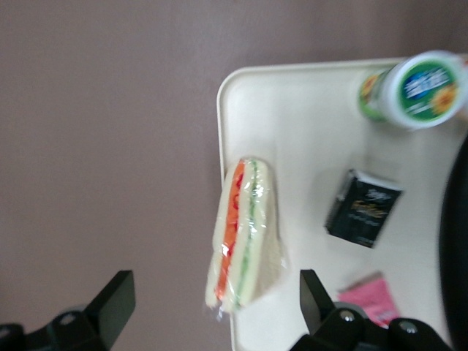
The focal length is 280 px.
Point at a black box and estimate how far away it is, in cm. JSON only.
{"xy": [364, 206], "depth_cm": 29.0}
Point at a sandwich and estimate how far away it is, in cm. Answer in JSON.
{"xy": [242, 234], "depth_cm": 28.6}
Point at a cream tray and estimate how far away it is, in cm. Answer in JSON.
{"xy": [292, 139], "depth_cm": 30.7}
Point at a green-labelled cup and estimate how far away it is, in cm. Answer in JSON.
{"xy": [412, 88], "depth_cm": 20.8}
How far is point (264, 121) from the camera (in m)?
0.304
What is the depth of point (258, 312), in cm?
36.4
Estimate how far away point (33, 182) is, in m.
0.348
